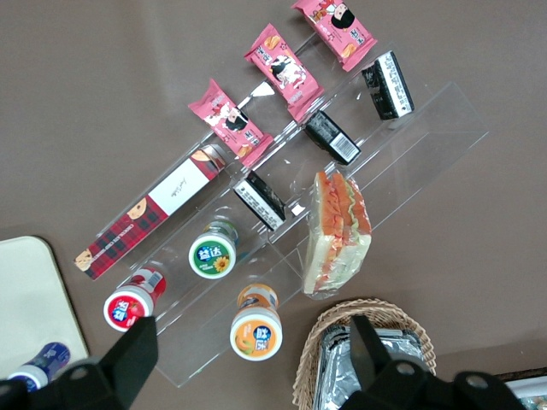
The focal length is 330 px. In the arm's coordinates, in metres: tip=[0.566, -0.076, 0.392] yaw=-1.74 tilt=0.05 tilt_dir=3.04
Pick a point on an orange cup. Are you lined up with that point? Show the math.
Orange cup: at (255, 328)
Where the gripper would land: (269, 212)
Error right in the picture ≈ -0.015 m
Error up in the picture ≈ -0.105 m
Picture right, in the arm's axes = (cos(yaw), sin(yaw)) = (cos(-1.74), sin(-1.74)) = (-0.168, -0.986)
Picture up, in the arm's axes = (-sin(yaw), cos(yaw)) = (0.986, -0.168)
Move = error right * picture right + error up * picture up = -0.015 * (-0.168, -0.986) + (-0.105) * (0.986, -0.168) = (-0.101, 0.032) m
Target = tip + move = (0.566, -0.076) + (-0.101, 0.032) = (0.465, -0.044) m
Distance to move = sqrt((-0.101)^2 + 0.032^2) = 0.106 m
Lined up (within 0.02 m)? 0.106 >= 0.02, so no
